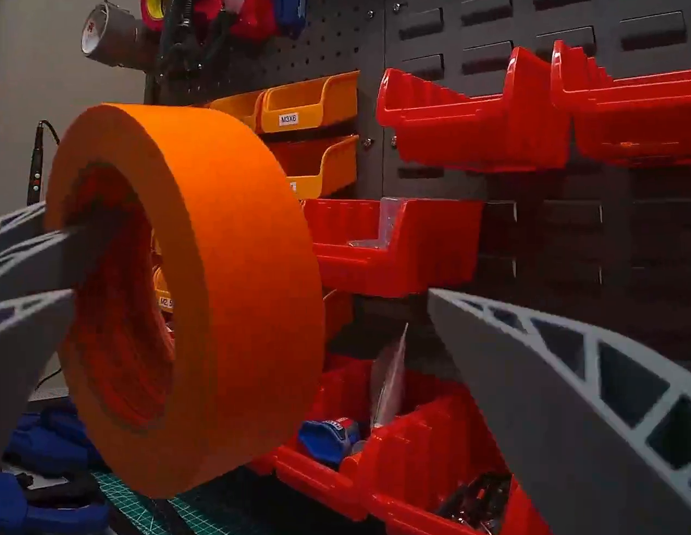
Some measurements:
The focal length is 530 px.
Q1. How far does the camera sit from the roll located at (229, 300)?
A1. About 0.124 m.

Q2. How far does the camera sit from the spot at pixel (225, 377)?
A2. About 0.126 m.

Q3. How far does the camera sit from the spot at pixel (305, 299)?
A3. About 0.138 m.

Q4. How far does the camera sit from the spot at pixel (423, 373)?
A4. About 0.565 m.

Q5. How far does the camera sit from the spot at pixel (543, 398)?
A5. About 0.085 m.

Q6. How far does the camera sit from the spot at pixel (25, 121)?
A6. About 1.494 m.

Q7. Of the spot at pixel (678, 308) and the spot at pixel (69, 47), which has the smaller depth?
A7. That would be the spot at pixel (678, 308).

